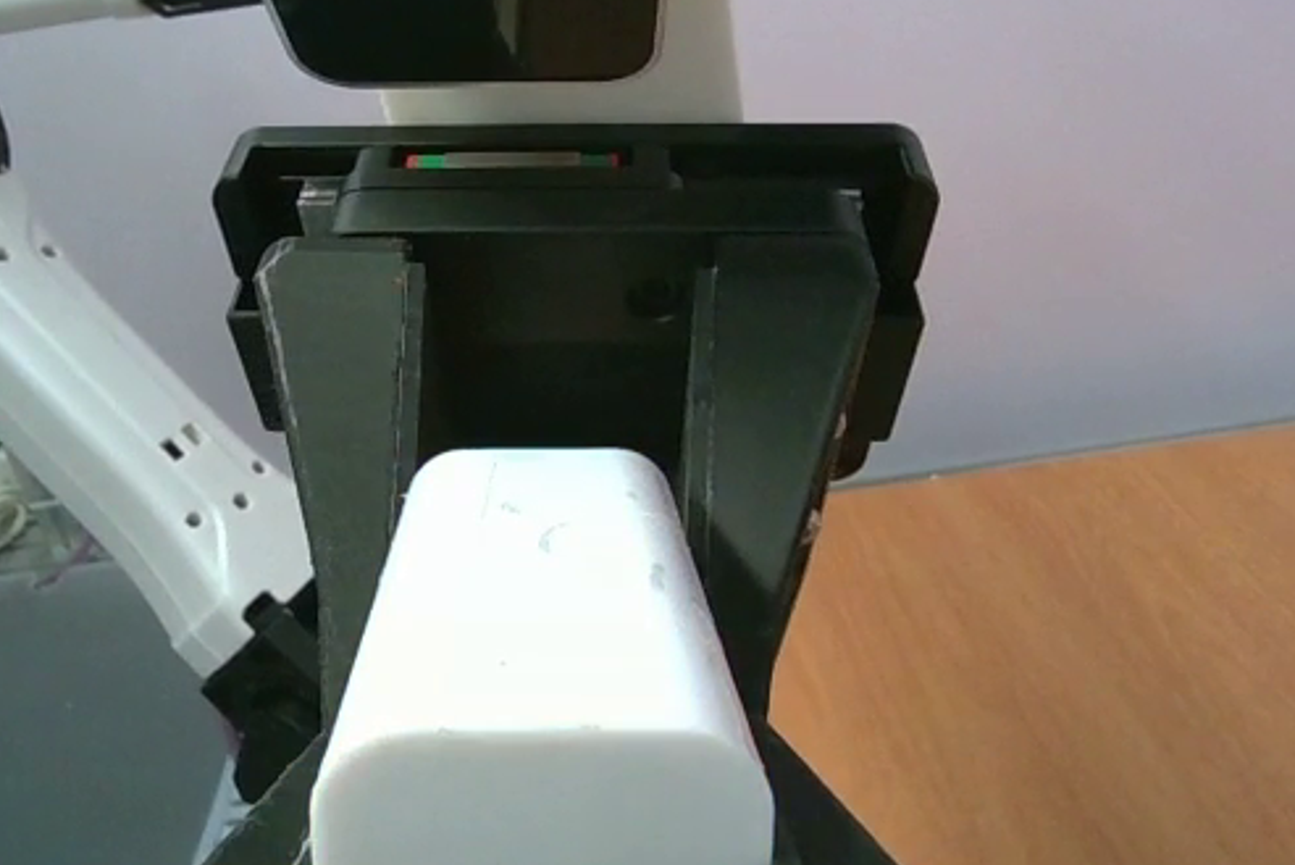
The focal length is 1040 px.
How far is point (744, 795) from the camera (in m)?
0.062
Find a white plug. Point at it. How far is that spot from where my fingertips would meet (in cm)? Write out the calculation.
Where the fingertips would meet: at (537, 779), depth ~ 9.5 cm
White plug: at (542, 803), depth ~ 6.2 cm
Ahead = object depth - fingertip depth = 6.2 - 9.5 = -3.3 cm
Right of the fingertips ~ 0.0 cm
Down from the fingertips ~ -1.1 cm
Distance = sqrt(ahead**2 + right**2 + down**2) = sqrt((-3.3)**2 + 0.0**2 + (-1.1)**2) = 3.5 cm
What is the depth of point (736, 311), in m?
0.126
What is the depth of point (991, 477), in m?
0.622
